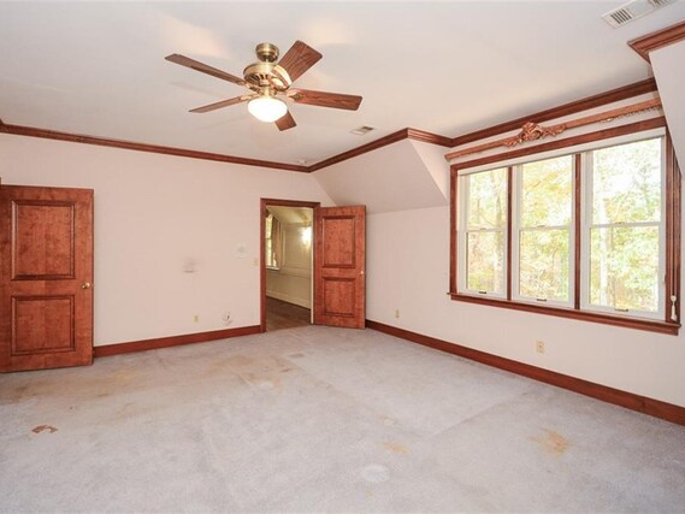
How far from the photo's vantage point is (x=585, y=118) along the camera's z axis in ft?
10.7

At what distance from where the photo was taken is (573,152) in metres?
3.43

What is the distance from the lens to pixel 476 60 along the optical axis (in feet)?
8.47

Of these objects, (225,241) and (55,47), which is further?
(225,241)

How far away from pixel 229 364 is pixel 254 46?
10.2ft

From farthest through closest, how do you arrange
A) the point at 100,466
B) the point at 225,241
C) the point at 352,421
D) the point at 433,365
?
the point at 225,241 → the point at 433,365 → the point at 352,421 → the point at 100,466

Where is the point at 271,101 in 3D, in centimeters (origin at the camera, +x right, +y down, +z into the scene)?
(-43, -93, 217)

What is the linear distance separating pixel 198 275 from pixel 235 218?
0.95m

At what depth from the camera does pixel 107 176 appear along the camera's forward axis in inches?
167

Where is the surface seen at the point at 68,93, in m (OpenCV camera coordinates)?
(-2.30, -1.37, 2.96)

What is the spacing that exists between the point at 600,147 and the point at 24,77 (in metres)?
4.71

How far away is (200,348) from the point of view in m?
4.57

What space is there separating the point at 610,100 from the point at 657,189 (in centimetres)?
83

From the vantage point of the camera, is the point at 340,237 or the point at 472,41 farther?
the point at 340,237

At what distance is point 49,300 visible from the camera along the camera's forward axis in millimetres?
3746

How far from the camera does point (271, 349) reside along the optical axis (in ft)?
15.0

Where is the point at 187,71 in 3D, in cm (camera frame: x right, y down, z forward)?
(-114, -136, 262)

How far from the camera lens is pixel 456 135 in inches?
169

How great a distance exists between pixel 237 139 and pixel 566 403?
4245mm

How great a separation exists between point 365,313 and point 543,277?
2755mm

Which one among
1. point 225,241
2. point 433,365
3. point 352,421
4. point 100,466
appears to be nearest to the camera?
point 100,466

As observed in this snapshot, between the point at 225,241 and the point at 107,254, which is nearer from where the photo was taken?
the point at 107,254

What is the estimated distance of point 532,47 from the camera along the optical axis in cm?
243
